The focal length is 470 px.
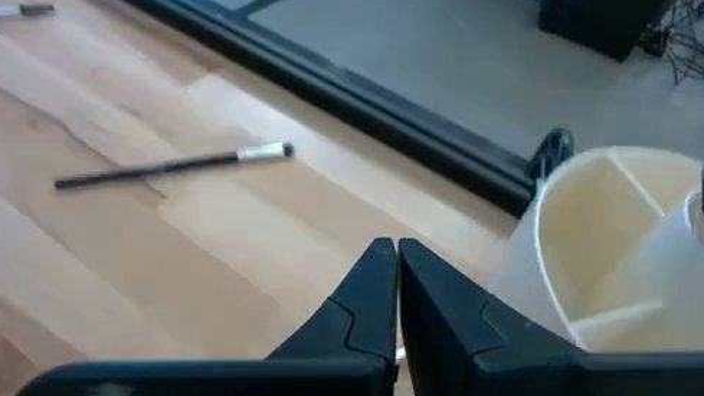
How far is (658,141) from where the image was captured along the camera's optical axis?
72.14 inches

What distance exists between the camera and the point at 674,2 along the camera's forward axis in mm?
2238

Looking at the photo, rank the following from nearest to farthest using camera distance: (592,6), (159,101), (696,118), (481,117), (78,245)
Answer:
(78,245)
(159,101)
(481,117)
(696,118)
(592,6)

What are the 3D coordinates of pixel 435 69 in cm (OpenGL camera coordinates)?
(35.0, 53.7, -193.9)

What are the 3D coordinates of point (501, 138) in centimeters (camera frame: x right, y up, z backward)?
(55.1, 21.8, -170.9)

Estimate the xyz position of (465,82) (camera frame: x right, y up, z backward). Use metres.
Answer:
(0.470, 0.477, -1.915)

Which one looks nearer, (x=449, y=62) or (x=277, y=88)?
(x=277, y=88)

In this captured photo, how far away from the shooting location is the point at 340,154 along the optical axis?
31.9cm

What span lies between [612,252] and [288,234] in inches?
6.60

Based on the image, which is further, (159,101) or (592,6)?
(592,6)

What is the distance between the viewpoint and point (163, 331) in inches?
8.86

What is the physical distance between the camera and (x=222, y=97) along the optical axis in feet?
1.12

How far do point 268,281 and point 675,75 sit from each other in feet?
8.57

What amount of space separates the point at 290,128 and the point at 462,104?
5.223 feet

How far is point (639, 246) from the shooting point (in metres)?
0.18

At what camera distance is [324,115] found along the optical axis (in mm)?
344

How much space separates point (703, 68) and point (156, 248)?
2865mm

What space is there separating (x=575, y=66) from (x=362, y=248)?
7.236 ft

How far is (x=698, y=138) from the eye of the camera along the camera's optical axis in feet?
6.19

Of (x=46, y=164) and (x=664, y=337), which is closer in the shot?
(x=664, y=337)

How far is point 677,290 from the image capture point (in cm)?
15.7

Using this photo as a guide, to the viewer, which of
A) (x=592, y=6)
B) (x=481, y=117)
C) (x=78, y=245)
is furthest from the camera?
(x=592, y=6)

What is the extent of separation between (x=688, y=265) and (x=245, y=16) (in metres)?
2.09
